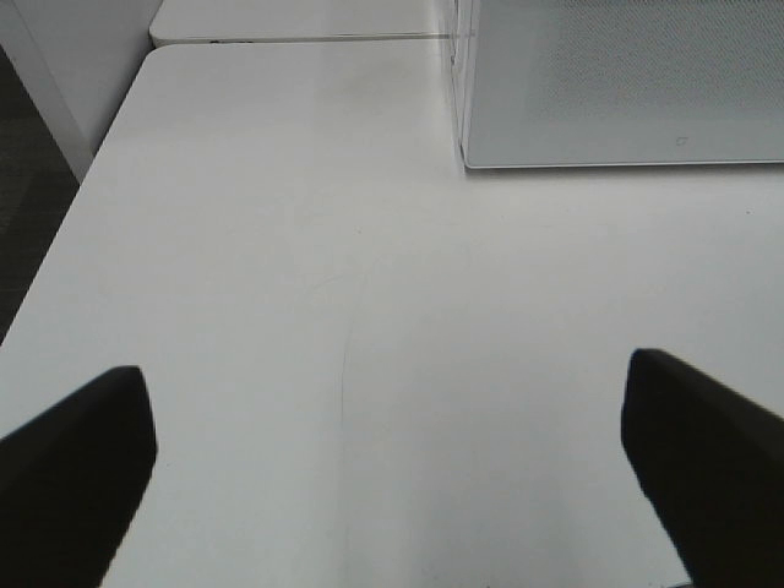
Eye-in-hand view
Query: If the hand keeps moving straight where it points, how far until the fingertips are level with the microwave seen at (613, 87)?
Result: 38.8 centimetres.
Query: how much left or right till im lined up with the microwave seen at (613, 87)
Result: My estimate is 17.9 centimetres right.
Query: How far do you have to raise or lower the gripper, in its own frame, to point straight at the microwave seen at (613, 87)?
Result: Approximately 3.5 centimetres up.
